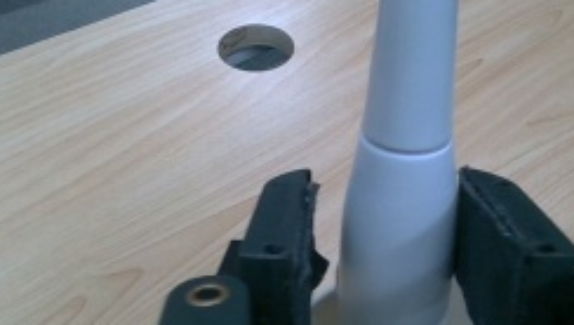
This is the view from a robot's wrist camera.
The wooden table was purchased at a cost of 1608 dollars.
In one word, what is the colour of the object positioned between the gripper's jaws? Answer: Grey
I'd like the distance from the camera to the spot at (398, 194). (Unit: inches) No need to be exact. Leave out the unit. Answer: 3
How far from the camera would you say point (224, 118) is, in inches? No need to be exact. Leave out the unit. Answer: 12
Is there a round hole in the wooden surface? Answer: Yes, there is.
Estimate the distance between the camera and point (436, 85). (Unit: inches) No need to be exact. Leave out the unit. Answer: 3
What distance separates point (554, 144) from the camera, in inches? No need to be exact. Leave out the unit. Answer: 11
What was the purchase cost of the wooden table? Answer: The wooden table cost 1608 dollars.
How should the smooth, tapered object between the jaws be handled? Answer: It should be gripped firmly but gently around its wider lower part so that it does not slip.
